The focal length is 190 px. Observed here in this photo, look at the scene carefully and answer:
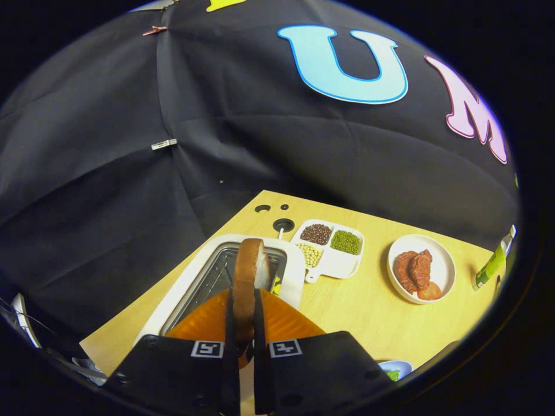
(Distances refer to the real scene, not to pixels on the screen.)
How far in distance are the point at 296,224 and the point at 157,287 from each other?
0.375 metres

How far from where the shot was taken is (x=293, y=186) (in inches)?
24.98

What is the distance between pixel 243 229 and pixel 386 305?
15.56 inches

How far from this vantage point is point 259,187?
704mm

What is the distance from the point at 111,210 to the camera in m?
0.476

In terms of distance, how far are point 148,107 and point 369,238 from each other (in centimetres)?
87.1

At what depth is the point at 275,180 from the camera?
65.3cm

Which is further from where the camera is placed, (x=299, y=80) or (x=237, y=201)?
(x=237, y=201)

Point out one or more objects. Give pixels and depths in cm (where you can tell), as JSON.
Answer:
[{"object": "green bottle", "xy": [493, 265]}, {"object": "wooden table", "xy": [363, 312], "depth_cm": 25.9}, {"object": "white toaster", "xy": [195, 277], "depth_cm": 16.8}, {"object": "white plate", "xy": [441, 268]}]

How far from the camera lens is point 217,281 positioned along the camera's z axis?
0.180 m

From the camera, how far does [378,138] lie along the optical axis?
1.365 ft

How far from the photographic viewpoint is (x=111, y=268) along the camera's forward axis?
48.2 cm

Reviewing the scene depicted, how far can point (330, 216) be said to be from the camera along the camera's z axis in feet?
1.685

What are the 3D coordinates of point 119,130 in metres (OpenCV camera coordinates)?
(-0.516, -0.318, 0.424)

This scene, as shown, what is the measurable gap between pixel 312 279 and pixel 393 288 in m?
0.176

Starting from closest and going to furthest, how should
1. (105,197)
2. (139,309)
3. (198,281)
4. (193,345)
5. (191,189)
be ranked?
(193,345) < (198,281) < (139,309) < (105,197) < (191,189)

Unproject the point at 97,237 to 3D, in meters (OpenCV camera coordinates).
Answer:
(-0.620, 0.112, 0.429)

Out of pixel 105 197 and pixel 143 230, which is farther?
pixel 143 230
